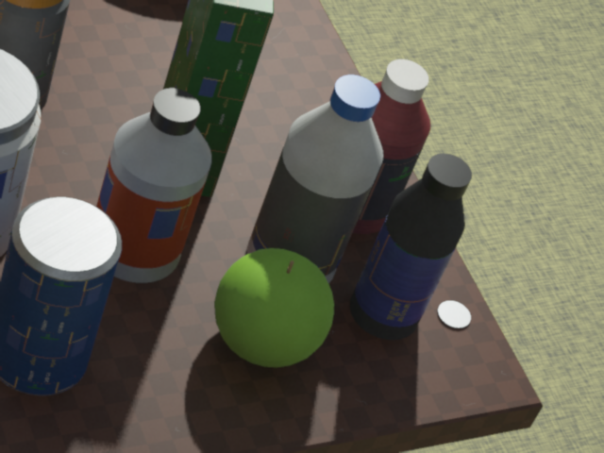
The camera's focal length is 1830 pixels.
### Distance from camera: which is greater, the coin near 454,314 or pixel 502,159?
pixel 502,159

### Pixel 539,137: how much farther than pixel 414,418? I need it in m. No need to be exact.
1.4

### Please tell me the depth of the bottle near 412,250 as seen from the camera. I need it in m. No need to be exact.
1.2

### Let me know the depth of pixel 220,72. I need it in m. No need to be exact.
1.2

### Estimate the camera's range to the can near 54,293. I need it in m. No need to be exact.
1.1

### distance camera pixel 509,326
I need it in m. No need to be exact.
2.4

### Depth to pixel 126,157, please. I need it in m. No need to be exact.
1.2

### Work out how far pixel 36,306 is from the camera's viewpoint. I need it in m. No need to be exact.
1.1

